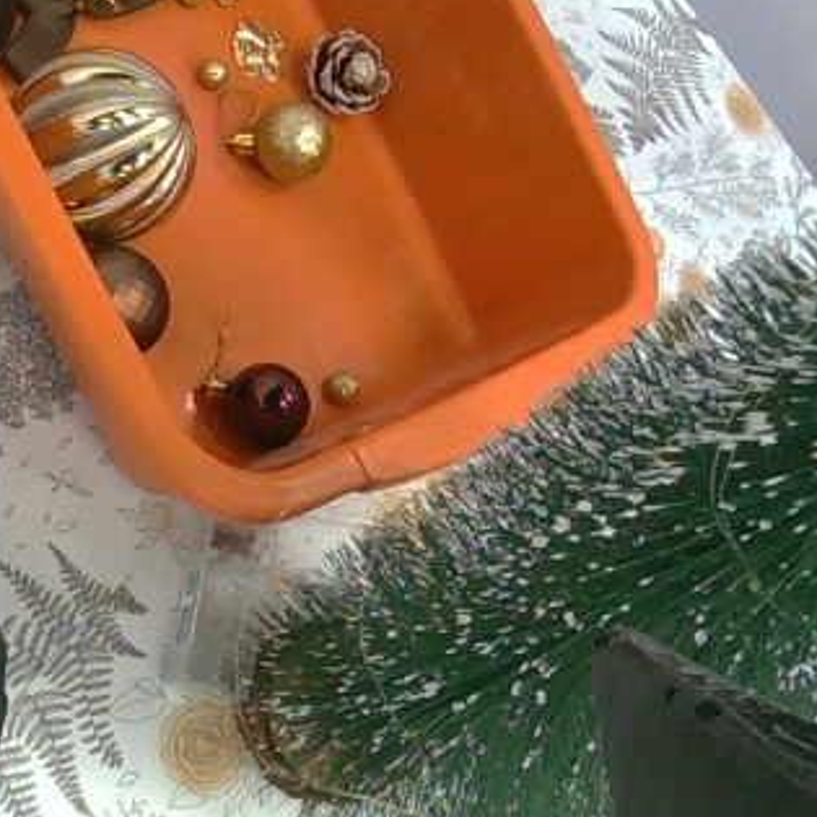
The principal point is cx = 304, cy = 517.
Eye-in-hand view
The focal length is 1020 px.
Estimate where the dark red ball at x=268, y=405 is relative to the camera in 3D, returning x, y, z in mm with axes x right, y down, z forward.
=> (-15, -48, 433)
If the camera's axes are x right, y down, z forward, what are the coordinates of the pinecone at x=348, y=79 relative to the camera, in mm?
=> (22, -219, 502)
